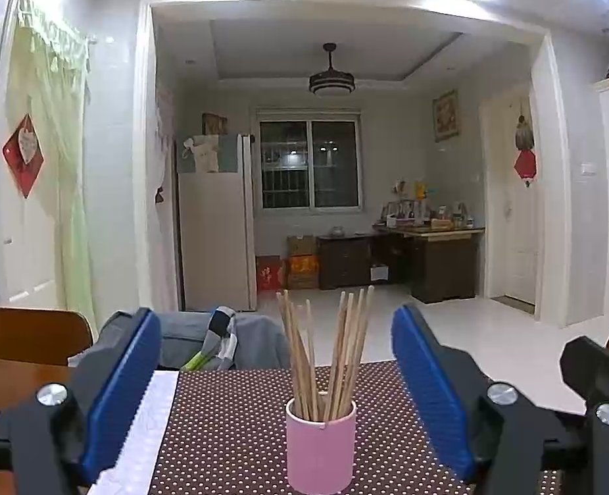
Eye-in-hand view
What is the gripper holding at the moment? Nothing
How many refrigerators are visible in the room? One refrigerator
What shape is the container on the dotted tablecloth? It is a cylinder with an open top.
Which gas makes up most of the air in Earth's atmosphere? Nitrogen makes up most of the air in Earth's atmosphere.
How far away from the viewer does the spot at (367,228) sit? Answer in feet. ~17.3 feet
Let me know the depth of the pink cup at (321,447). Answer in feet. ~1.3 feet
